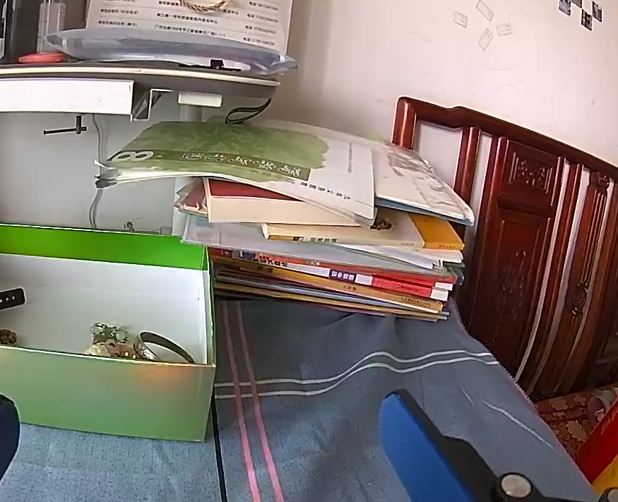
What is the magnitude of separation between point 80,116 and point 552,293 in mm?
981

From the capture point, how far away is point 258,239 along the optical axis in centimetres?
43.4

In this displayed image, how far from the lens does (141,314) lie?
0.402 metres

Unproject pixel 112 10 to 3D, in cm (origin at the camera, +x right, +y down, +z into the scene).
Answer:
(-20.7, -28.3, 40.8)

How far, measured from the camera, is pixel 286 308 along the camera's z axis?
17.92 inches

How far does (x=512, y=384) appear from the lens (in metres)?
0.435

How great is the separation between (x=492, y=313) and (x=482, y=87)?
0.437 metres

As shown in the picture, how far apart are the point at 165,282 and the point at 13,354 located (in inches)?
8.66

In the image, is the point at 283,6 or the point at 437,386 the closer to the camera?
the point at 437,386

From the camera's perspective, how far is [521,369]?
3.065ft

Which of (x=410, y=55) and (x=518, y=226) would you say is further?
(x=518, y=226)

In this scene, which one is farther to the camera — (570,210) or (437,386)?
(570,210)

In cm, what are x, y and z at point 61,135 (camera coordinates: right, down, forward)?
(-35.2, -17.7, 54.4)

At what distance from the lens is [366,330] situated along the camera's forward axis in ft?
1.478

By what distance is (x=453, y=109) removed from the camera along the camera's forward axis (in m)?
0.691

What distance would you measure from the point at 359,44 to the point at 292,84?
0.420 feet

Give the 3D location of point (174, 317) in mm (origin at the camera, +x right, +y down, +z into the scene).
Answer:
(-131, 66, 411)

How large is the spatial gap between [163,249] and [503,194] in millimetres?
630

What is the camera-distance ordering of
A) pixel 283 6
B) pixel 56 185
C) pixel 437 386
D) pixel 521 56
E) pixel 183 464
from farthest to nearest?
pixel 521 56 → pixel 56 185 → pixel 283 6 → pixel 437 386 → pixel 183 464

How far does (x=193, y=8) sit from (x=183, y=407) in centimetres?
40.9

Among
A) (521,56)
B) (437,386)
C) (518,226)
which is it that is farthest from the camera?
(518,226)

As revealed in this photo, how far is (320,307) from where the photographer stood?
47.1cm

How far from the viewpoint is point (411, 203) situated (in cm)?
40.7
